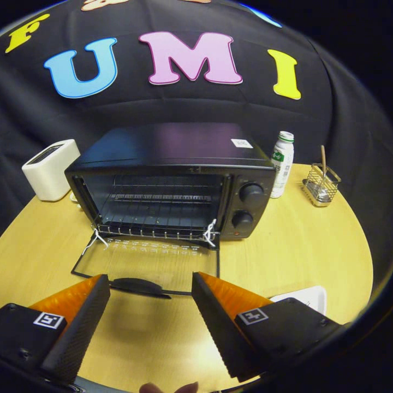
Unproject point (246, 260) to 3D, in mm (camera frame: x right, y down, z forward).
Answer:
(105, 139, 324)

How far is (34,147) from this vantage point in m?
0.53

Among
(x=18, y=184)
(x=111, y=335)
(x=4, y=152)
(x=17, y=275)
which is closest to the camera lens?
(x=111, y=335)

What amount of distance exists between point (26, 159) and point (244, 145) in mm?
865

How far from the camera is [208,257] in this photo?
1.042ft

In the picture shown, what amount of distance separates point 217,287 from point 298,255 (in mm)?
304

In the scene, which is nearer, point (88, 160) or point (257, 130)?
point (88, 160)

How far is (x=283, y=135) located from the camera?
38.7 cm

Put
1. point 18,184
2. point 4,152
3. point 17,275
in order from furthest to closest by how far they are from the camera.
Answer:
point 18,184 → point 4,152 → point 17,275

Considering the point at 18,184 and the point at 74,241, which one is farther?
the point at 18,184

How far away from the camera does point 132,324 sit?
0.20 meters

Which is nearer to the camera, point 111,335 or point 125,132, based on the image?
point 111,335

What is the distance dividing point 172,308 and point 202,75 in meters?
0.78

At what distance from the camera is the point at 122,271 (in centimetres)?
27.6

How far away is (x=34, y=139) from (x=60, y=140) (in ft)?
0.45

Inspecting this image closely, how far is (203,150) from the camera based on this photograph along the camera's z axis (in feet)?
0.86

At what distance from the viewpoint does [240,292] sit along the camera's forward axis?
103mm

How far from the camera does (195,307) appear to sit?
23.5cm

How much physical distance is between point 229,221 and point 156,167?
0.528ft

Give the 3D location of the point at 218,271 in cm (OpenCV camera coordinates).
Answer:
(4.5, 15.0, 29.2)

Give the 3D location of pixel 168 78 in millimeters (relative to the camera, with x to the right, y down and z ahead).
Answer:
(-64, -503, 521)

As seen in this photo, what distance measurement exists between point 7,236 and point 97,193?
0.38 meters

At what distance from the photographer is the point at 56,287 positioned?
0.22m
